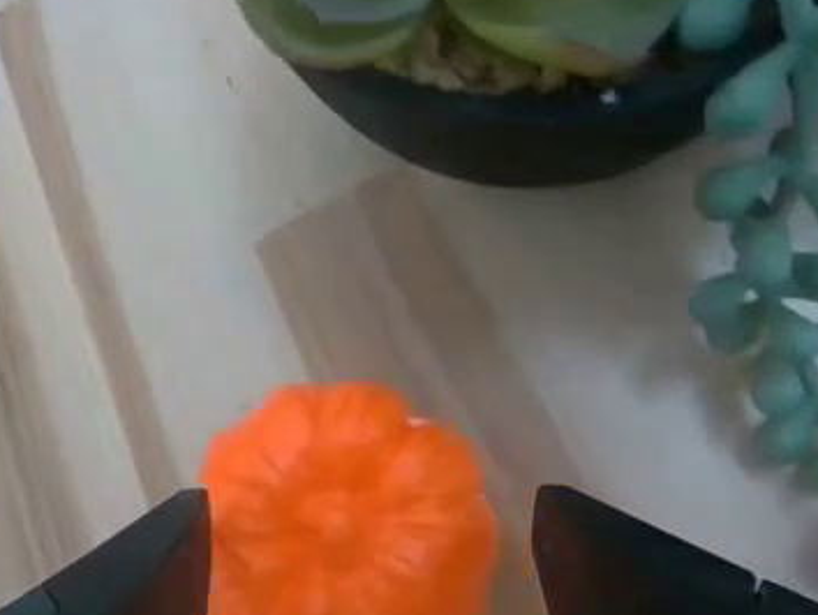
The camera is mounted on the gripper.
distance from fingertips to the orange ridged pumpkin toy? That's about 0.2 inches.
